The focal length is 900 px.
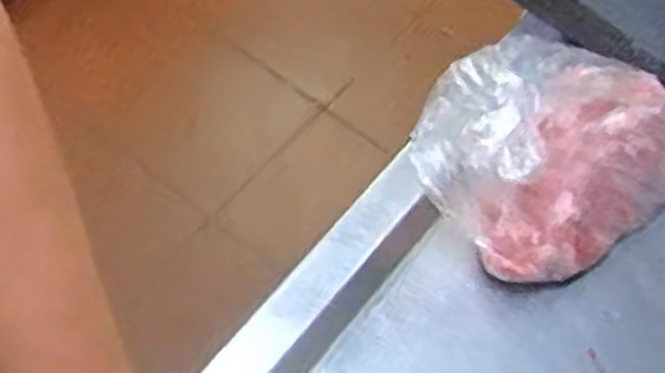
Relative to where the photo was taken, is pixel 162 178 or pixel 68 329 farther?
pixel 162 178

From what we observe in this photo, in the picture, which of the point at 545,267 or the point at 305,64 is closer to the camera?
the point at 545,267

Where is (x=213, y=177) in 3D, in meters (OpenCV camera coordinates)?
(-0.198, -0.015, 1.493)

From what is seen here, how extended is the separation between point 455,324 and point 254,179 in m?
0.971

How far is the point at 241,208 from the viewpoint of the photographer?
4.825 feet

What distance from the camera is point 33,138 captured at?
0.361 metres

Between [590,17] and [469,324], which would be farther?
[590,17]

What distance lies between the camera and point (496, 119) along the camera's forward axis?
50.0 centimetres

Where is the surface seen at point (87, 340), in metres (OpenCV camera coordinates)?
(-0.102, 0.064, 0.369)

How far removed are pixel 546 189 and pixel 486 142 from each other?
0.197 ft

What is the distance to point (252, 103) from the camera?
1543 millimetres

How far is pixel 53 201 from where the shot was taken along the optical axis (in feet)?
1.198

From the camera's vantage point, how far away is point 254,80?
1555 millimetres

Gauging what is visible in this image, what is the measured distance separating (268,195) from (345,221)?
924 mm

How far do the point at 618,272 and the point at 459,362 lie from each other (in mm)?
118

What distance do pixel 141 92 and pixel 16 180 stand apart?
1.189 meters

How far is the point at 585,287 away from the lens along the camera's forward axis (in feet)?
1.848

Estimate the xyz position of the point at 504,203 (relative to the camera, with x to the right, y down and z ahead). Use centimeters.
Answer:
(10.2, 1.0, 54.2)

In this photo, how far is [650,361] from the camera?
54.7cm

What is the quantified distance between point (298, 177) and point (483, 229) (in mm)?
954

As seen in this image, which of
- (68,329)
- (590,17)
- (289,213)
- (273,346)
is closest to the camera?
(68,329)

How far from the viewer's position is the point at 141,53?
1.540m

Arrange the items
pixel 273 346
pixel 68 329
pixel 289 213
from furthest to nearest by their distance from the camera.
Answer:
pixel 289 213 → pixel 273 346 → pixel 68 329
